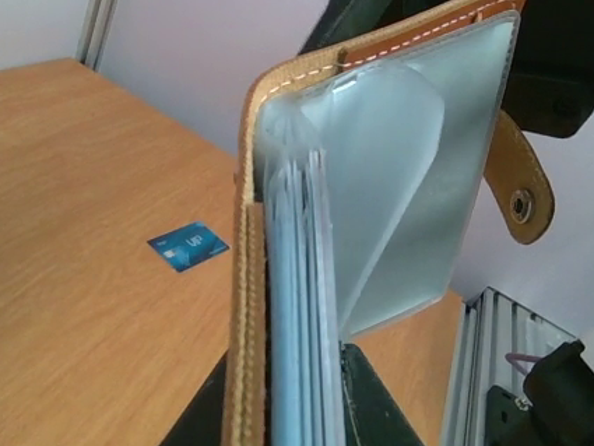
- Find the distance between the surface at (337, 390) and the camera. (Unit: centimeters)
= 6.7
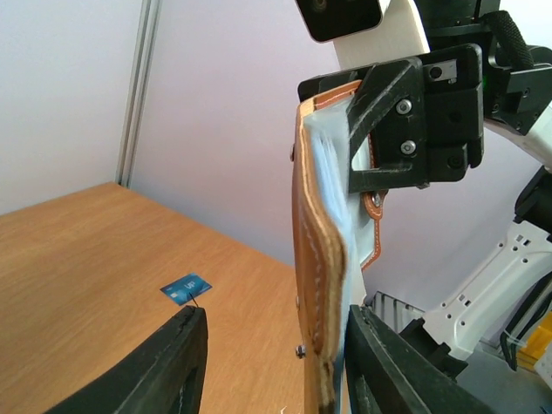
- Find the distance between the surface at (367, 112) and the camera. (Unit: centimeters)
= 15.1
